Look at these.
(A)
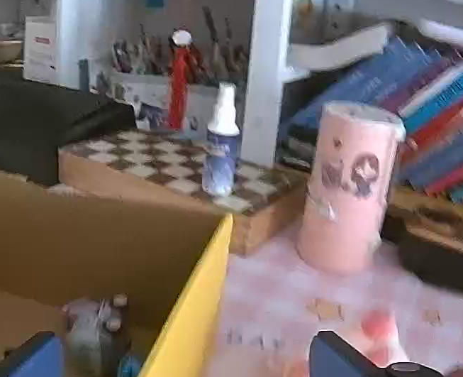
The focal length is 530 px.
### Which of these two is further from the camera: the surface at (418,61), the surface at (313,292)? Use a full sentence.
Of the surface at (418,61) and the surface at (313,292), the camera is farther from the surface at (418,61).

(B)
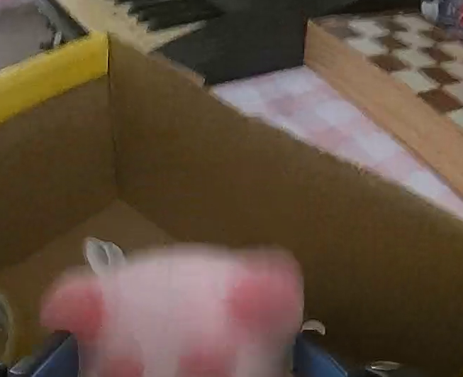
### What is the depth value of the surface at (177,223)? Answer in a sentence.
The distance from the camera to the surface at (177,223) comes out to 0.292 m.

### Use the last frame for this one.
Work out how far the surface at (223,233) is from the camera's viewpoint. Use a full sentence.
The camera sees the surface at (223,233) at a depth of 0.263 m.

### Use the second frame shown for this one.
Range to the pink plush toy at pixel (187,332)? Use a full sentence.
The pink plush toy at pixel (187,332) sits 0.113 m from the camera.

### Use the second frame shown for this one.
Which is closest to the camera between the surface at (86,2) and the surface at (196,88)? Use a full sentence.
The surface at (86,2) and the surface at (196,88) differ in depth, and the closer of them is the surface at (196,88).

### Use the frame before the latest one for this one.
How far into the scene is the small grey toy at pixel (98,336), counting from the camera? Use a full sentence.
In camera coordinates, the small grey toy at pixel (98,336) has a depth of 0.338 m.

